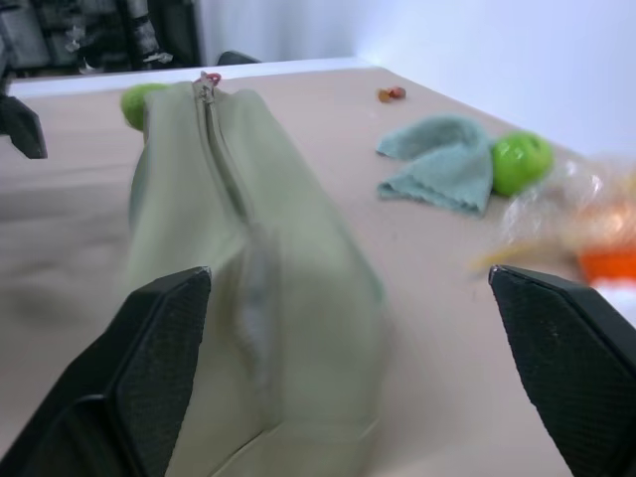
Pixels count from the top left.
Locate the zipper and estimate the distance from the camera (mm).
(221, 149), 175 mm
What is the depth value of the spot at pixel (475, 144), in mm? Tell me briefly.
453 mm or so.
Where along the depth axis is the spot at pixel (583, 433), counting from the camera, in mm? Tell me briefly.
Depth: 68 mm.
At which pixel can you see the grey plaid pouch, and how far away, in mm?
No grey plaid pouch in view, so I can't say.
